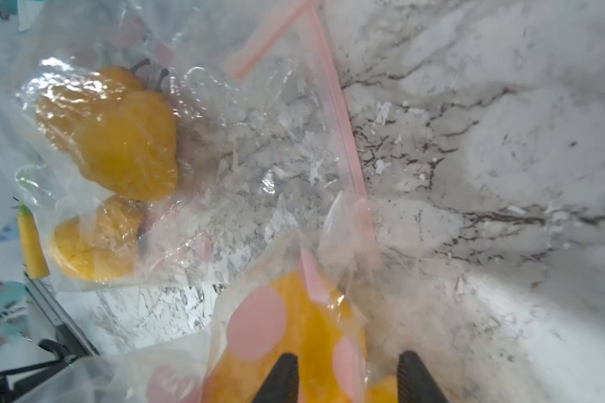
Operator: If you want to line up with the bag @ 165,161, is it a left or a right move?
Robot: left
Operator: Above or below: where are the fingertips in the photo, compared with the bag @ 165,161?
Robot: below
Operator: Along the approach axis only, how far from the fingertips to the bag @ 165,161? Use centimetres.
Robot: 14.9 centimetres
